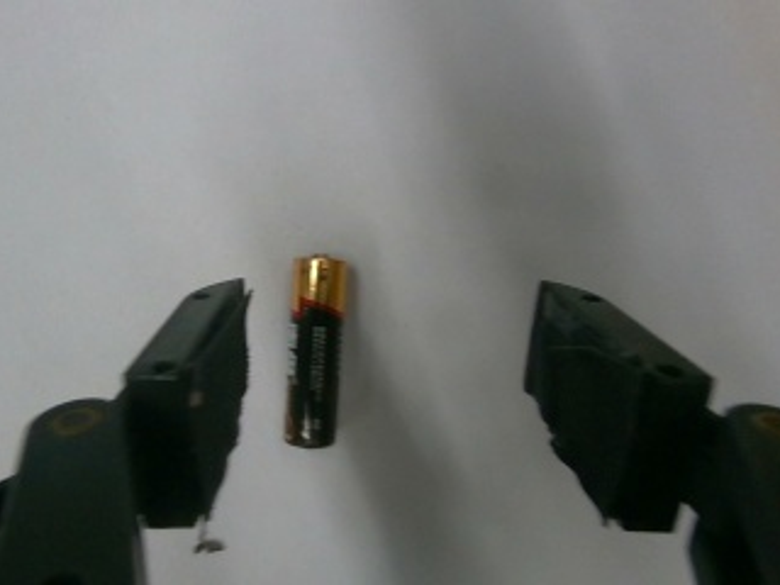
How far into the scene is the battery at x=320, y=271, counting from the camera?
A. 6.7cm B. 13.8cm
B. 13.8cm

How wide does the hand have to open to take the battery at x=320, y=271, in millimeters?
13mm.

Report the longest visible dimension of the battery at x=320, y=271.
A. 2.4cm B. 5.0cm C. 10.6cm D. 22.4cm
B. 5.0cm

